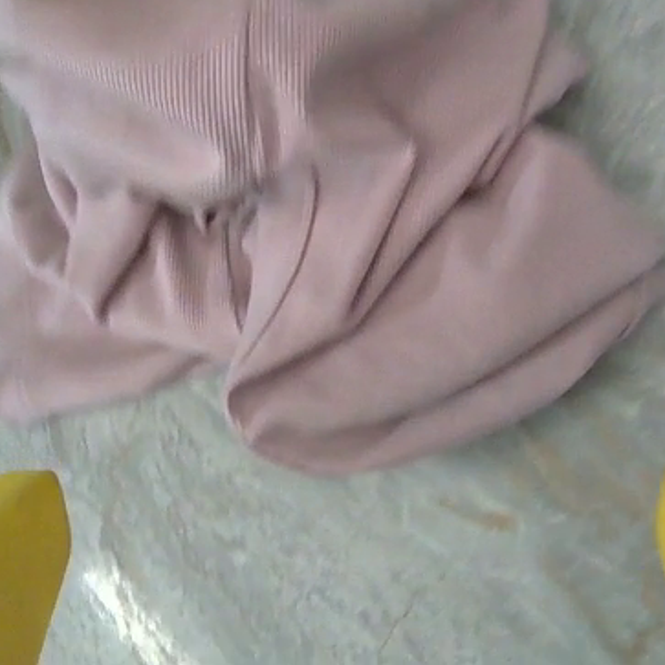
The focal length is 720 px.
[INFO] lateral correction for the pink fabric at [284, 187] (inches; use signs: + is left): 0.9
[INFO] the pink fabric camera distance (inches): 9.1
